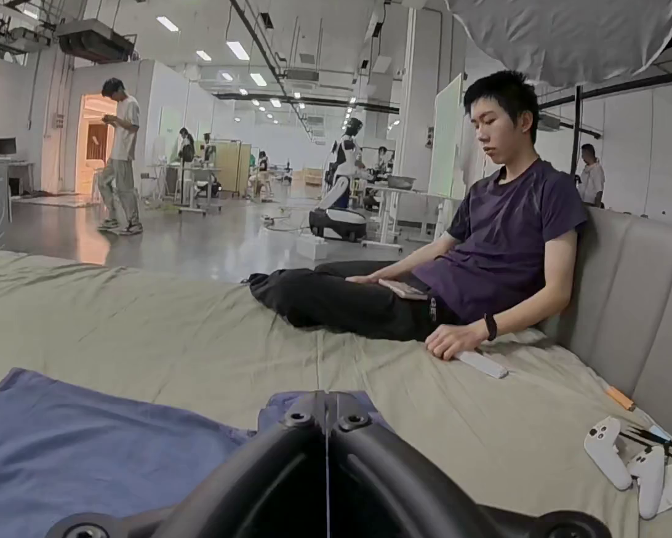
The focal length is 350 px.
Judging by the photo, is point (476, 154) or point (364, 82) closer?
point (476, 154)

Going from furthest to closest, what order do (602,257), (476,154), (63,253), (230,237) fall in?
(230,237), (476,154), (63,253), (602,257)

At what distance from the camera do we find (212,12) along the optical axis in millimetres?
5618

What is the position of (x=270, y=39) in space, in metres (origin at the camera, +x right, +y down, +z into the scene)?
(-1.469, -5.146, 6.658)

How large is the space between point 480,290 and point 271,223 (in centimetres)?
438.0

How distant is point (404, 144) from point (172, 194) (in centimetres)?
443.4

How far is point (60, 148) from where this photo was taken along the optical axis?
18.633 feet

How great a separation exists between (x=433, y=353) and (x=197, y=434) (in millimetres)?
499

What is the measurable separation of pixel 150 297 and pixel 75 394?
45.5cm

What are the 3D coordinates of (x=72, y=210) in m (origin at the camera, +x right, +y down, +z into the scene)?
(-4.358, -0.897, 4.646)

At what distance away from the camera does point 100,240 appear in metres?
3.366

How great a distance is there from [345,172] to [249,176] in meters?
3.380

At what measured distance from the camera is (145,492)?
1.000 ft

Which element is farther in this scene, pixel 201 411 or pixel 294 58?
pixel 294 58

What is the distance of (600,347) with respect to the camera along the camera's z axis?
0.622m

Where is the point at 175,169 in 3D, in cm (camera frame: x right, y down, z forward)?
(-309.2, -187.9, 605.8)

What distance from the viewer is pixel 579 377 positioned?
2.005ft

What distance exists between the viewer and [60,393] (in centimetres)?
40.7

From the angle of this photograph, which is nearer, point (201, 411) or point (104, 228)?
point (201, 411)

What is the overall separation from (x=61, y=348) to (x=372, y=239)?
414.5 cm

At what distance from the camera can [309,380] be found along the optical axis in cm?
59.6

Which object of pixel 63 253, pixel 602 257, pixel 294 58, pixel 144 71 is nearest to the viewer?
pixel 602 257

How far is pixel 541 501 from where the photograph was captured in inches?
13.08
